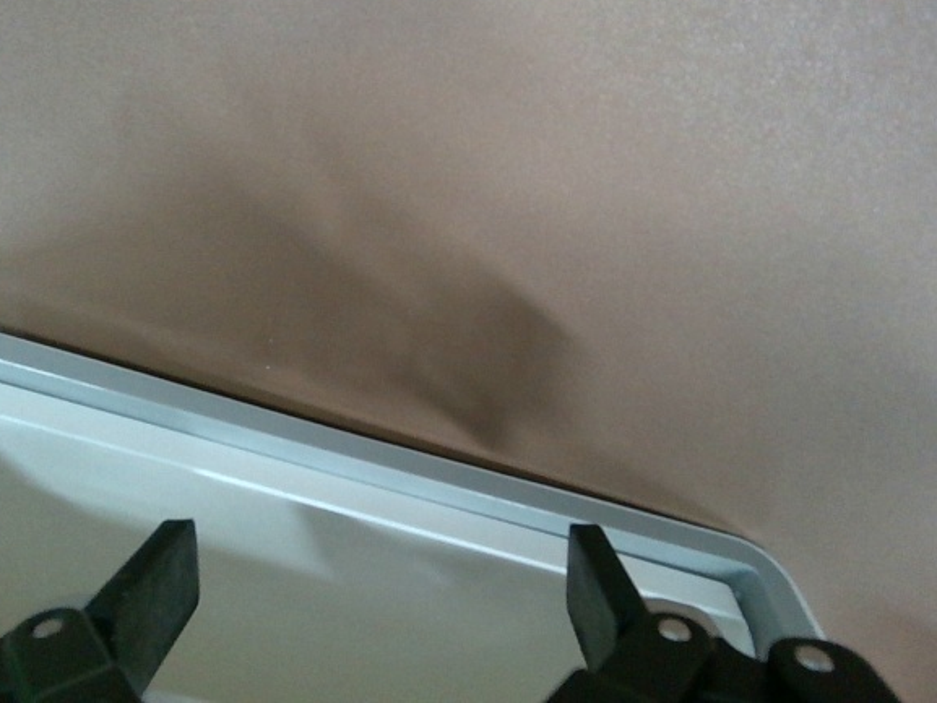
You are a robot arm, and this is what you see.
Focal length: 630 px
Input: gripper pushed 2 inches where it points... still short of the lowest drawer located at (387, 484)? Answer yes or no.
Output: no
Input: Tell me whether the hand should shift up or down, as the wrist camera sees it, to point at the lowest drawer located at (387, 484).
Output: up
